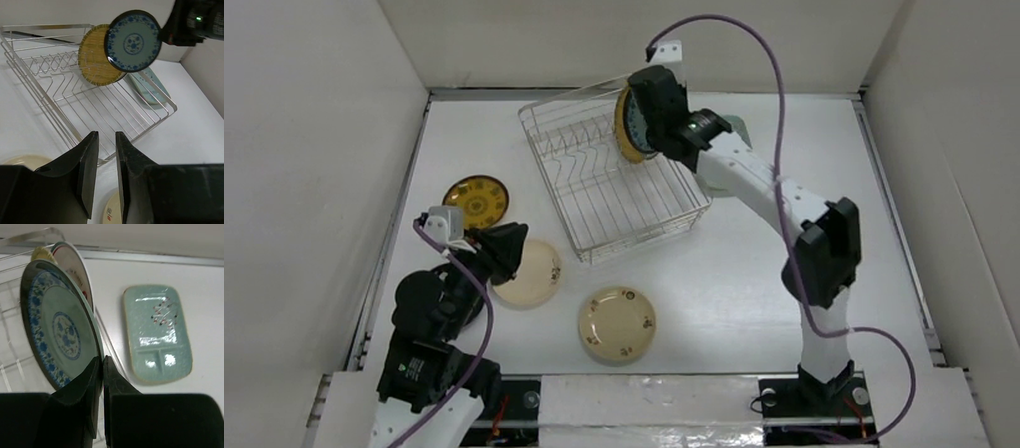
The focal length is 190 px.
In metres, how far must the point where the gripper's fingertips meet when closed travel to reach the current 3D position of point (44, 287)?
0.107

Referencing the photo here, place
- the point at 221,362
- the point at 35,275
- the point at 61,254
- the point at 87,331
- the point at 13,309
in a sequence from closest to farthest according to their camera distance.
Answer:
the point at 87,331 < the point at 35,275 < the point at 61,254 < the point at 13,309 < the point at 221,362

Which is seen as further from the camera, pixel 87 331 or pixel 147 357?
pixel 147 357

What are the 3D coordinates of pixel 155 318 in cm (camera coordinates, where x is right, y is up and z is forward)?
(9.9, 3.9, 41.5)

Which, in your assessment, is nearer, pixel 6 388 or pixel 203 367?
pixel 6 388

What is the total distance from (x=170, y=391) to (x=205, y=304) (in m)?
0.232

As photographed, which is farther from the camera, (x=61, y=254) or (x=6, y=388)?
(x=6, y=388)

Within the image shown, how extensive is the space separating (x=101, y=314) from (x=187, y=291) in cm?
22.9

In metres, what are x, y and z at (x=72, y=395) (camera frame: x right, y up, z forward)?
(-0.016, -0.024, 0.075)

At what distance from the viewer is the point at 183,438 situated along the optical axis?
2.9 cm

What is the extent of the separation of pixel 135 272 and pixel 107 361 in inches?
14.69

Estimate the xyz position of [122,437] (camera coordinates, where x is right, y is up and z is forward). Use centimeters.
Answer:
(0.2, -1.6, 2.9)

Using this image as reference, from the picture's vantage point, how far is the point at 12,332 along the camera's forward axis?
37.4 cm

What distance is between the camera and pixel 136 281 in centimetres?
44.8

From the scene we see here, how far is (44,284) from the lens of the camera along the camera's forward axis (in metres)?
0.194

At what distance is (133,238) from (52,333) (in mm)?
333

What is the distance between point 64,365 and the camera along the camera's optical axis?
8.42 inches

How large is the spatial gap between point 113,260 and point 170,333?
0.226 m

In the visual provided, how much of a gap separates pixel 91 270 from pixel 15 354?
251 mm

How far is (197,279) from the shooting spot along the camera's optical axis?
0.475 m

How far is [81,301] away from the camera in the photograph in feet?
0.480

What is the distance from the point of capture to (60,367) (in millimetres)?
219

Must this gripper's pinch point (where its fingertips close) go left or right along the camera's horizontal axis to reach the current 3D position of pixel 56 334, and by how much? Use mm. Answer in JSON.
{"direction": "left", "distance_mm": 56}

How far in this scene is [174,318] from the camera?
41.4 centimetres

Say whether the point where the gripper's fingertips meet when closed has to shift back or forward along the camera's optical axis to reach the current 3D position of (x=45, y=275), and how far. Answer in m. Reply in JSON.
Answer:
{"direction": "forward", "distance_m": 0.037}

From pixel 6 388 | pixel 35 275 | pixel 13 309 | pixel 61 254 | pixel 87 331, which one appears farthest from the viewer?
pixel 13 309

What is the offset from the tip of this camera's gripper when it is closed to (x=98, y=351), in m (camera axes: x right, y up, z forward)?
(-0.003, 0.008, -0.004)
